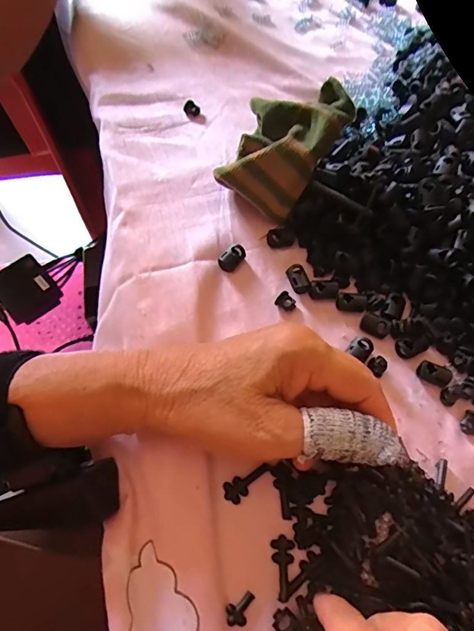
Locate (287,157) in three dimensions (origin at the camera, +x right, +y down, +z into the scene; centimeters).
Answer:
(3.6, -11.3, 30.0)

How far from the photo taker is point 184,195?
343 mm

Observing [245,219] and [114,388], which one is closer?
[114,388]

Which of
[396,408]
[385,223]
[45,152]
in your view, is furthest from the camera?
[45,152]

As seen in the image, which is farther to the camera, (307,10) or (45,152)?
(45,152)

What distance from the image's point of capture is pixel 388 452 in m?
0.198

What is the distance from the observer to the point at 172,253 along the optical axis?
0.311m

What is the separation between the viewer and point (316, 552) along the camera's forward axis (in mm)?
227

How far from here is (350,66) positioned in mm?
428

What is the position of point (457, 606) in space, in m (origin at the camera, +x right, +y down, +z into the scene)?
(0.110, 0.146, 0.211)

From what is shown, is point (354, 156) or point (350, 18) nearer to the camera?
point (354, 156)

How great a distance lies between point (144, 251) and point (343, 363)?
0.564 ft

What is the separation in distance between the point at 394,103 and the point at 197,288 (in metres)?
0.254

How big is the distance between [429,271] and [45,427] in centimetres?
25.5

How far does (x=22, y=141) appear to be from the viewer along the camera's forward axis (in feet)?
1.848

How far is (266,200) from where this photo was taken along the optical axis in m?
0.313

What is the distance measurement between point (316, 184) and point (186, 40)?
246mm

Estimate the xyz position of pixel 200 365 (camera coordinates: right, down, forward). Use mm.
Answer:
(-18, 25, 210)

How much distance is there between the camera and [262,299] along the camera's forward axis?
0.303 metres

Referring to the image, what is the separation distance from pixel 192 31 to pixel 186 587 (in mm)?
494

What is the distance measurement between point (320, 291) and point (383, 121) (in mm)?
185

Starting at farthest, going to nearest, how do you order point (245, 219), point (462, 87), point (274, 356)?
point (462, 87), point (245, 219), point (274, 356)

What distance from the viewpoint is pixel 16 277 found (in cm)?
59.5
